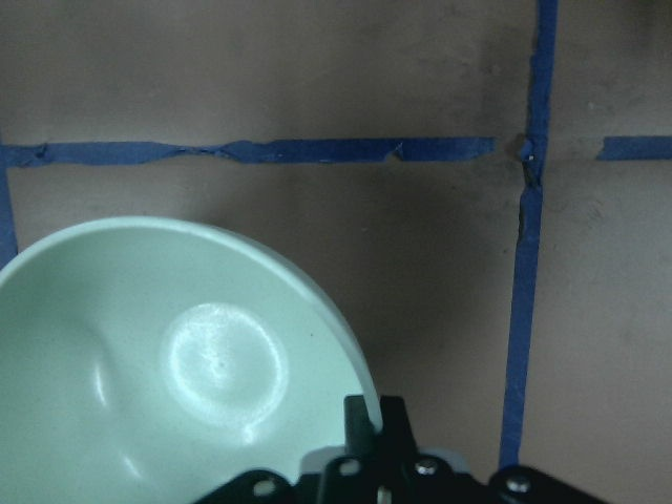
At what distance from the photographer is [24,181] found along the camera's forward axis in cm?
21.5

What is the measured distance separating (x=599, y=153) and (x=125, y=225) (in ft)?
0.620

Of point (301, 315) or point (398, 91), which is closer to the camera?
point (301, 315)

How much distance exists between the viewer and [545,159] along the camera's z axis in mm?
208

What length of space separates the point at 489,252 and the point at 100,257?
0.516ft

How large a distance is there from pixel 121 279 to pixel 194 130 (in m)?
0.073

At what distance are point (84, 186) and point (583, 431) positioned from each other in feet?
0.859

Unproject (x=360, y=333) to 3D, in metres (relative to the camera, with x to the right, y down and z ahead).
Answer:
(0.009, 0.040, 0.228)

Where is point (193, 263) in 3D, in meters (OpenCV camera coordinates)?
(-0.054, 0.005, 0.175)

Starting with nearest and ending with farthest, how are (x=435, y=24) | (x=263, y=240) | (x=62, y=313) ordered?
(x=62, y=313) < (x=435, y=24) < (x=263, y=240)

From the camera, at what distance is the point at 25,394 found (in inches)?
6.58

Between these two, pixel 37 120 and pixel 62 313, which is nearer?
pixel 62 313

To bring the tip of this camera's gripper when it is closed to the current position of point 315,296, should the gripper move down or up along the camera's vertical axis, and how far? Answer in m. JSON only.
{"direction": "up", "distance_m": 0.045}

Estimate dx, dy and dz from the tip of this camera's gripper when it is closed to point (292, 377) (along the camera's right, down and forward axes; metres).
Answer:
(-0.031, -0.009, 0.034)

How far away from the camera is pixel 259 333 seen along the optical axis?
7.70 inches

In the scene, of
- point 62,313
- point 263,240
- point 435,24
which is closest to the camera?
point 62,313

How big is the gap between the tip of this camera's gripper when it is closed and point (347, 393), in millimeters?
18

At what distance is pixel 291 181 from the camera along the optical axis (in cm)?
21.3

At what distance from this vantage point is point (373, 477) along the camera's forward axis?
0.111m

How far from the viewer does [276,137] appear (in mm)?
209

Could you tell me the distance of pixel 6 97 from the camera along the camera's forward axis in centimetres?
20.7

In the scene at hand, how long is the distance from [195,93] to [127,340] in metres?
0.105

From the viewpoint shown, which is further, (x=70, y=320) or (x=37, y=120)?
(x=37, y=120)

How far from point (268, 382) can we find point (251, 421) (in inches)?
0.74

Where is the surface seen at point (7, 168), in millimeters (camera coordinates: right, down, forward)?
(-149, -36, 214)

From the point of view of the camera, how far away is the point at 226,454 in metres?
0.201

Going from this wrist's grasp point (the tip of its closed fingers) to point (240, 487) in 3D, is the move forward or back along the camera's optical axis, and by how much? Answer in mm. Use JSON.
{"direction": "back", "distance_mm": 56}
